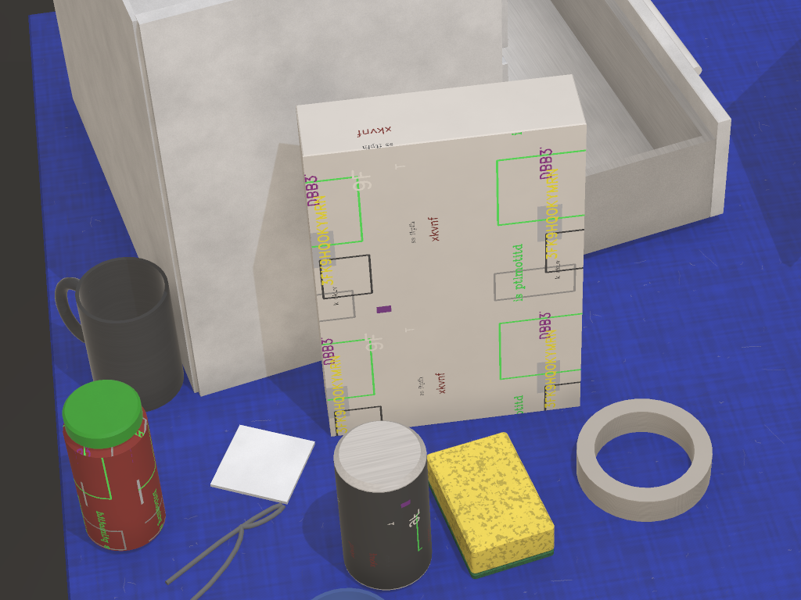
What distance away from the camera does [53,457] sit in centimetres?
257.9

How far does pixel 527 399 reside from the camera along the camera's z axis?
5.573ft

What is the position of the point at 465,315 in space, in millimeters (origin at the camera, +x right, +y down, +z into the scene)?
(48, 11, 1622)

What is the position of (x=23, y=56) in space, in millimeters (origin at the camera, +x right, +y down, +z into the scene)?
(-541, -350, 3111)

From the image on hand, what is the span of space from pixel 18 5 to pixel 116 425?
177.4 centimetres

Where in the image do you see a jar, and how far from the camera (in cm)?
[113, 465], 155.4 cm

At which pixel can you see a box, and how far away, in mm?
[447,250], 1571 mm

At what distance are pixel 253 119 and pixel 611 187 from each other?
13.85 inches

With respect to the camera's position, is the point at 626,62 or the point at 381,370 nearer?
the point at 381,370

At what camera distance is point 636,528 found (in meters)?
1.626

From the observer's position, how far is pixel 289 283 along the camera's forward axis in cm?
168.6

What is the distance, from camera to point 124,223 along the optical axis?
1.882m

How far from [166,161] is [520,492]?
1.175ft

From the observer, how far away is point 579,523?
163.2 centimetres

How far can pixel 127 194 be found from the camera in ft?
5.906

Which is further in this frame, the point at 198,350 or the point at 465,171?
the point at 198,350

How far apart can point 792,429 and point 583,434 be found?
0.548 ft

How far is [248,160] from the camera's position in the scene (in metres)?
1.585

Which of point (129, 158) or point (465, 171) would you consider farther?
point (129, 158)
